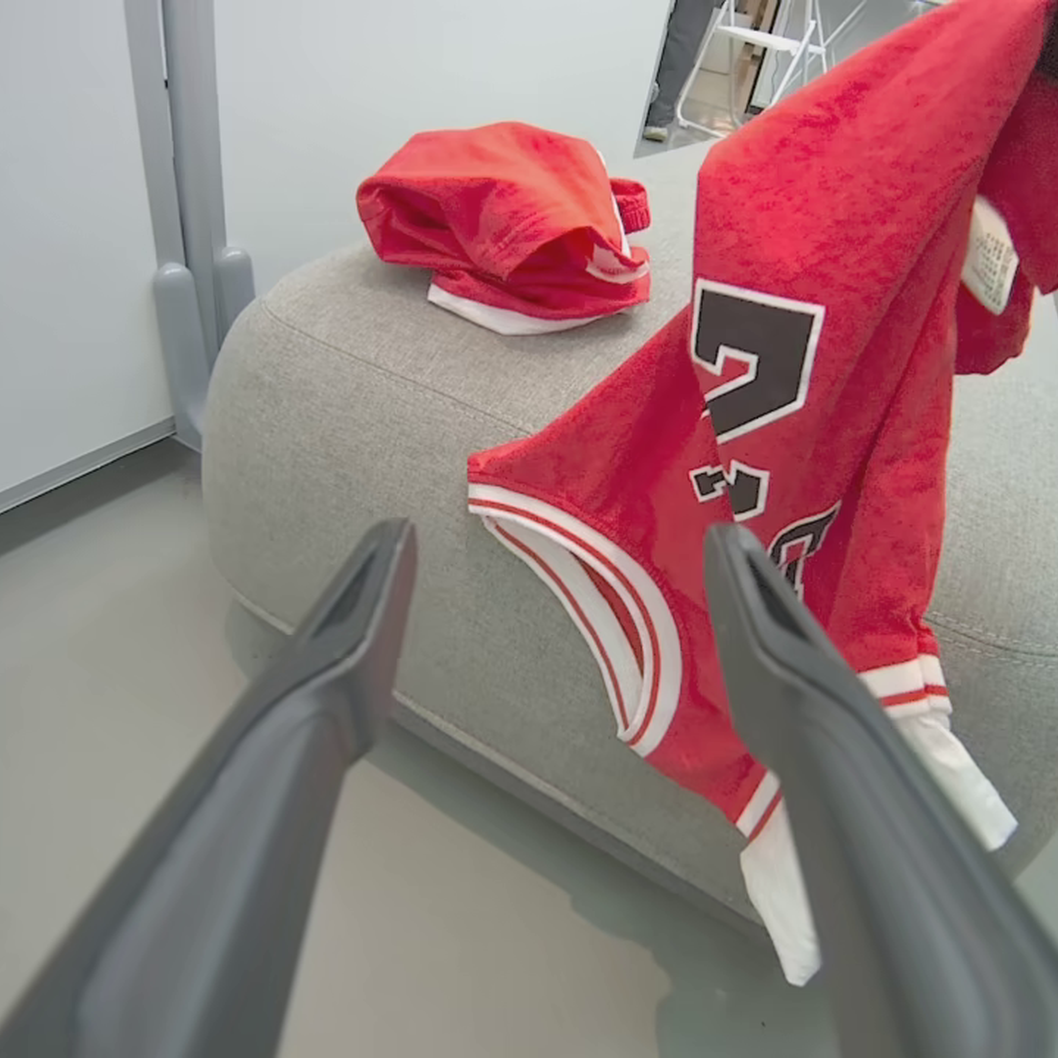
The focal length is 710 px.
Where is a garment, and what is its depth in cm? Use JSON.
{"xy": [495, 207], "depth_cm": 36.2}
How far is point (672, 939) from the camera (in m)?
0.49
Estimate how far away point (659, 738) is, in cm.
34.1
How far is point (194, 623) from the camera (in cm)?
61.3
